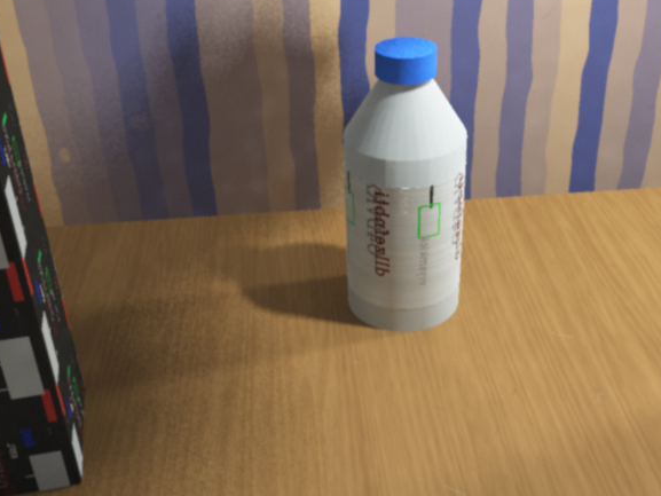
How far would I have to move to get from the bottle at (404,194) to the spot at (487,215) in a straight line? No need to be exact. 16 cm
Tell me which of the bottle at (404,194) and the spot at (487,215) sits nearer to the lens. the bottle at (404,194)
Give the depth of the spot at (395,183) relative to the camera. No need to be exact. 43 cm
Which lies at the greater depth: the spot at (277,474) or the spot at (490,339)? the spot at (490,339)
